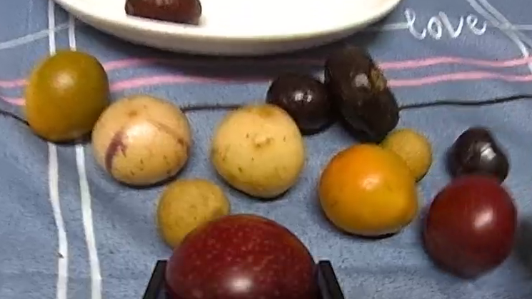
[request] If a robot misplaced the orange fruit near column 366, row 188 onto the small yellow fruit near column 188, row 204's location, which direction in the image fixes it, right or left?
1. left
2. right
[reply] 2. right
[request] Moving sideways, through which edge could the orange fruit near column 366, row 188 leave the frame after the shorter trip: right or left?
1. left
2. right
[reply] 2. right
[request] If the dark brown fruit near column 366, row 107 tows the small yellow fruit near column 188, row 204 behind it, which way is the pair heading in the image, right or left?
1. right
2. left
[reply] 1. right
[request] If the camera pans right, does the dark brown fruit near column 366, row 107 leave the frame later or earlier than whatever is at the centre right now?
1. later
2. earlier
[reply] 1. later
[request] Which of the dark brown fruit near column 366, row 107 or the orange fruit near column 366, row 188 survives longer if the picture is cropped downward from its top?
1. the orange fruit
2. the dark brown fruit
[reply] 1. the orange fruit
